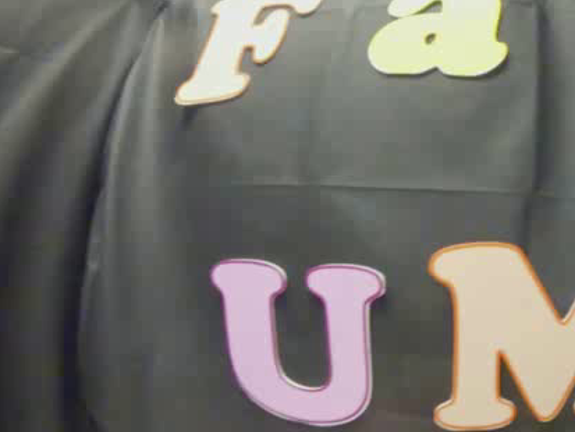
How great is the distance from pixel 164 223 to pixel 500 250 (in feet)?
1.86

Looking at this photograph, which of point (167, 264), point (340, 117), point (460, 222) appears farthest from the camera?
point (167, 264)

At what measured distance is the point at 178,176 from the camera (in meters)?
0.81

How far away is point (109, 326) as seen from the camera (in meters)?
0.85

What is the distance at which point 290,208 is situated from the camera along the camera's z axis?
27.59 inches

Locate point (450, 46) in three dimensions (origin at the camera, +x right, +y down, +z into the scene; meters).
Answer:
(0.219, -0.302, 0.627)

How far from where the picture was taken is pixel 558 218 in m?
0.53

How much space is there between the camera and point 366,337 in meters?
0.63

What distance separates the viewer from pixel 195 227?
0.78m

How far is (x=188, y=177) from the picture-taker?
79.4 centimetres

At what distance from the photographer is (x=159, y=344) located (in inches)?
31.33

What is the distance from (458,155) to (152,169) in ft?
1.80

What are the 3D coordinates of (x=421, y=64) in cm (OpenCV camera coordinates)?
(18.0, -26.6, 64.2)

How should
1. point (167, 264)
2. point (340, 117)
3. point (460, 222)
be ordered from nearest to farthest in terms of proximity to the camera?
1. point (460, 222)
2. point (340, 117)
3. point (167, 264)

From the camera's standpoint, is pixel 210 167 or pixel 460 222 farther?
pixel 210 167

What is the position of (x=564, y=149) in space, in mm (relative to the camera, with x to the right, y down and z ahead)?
(367, -115, 536)

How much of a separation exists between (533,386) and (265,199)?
0.51 meters

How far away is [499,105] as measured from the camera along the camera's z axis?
0.58 m

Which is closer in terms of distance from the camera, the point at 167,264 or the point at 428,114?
the point at 428,114

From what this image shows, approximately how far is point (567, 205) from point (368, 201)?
11.02 inches

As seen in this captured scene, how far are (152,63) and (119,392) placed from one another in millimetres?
730

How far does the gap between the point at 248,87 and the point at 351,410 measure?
617 millimetres

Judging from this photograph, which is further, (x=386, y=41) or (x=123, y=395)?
(x=123, y=395)
